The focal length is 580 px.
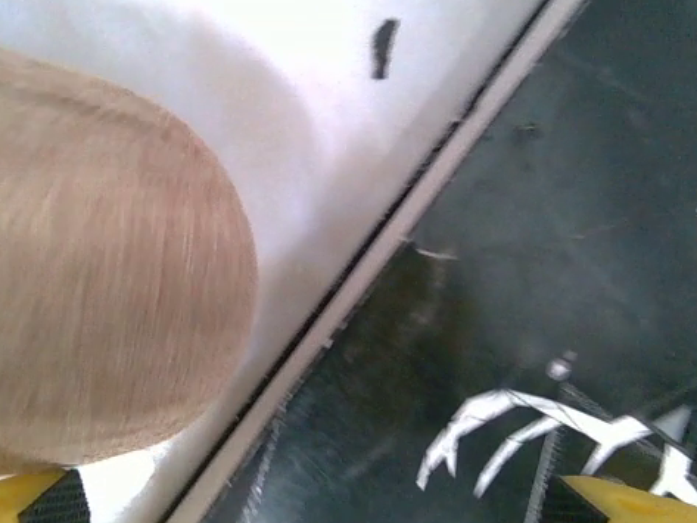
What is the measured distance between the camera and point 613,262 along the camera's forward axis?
0.368 feet

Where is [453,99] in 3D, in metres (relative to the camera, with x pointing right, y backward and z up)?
(0.018, -0.103, 0.028)

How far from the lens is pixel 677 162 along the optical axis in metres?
0.111

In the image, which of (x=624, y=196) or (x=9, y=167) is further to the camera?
(x=624, y=196)

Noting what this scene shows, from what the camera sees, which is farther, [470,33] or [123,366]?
[470,33]

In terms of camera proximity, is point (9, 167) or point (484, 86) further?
point (484, 86)

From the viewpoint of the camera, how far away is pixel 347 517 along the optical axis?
10.8 centimetres

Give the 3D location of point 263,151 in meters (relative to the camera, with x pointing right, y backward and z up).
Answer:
(-0.014, -0.096, 0.018)

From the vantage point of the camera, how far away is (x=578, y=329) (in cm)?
11.3

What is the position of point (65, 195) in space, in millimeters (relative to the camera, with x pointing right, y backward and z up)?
(-33, -66, 8)

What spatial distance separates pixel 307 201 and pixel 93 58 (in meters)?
0.040

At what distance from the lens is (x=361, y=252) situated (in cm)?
10.5

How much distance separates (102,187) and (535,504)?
0.103 metres

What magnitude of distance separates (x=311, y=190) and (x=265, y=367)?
0.109 ft

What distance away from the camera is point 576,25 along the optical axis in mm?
102

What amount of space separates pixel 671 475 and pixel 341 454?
0.076 metres

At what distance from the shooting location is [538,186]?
0.104 m

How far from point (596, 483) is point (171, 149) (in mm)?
78

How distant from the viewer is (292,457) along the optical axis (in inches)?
4.00

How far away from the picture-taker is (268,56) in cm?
9.3
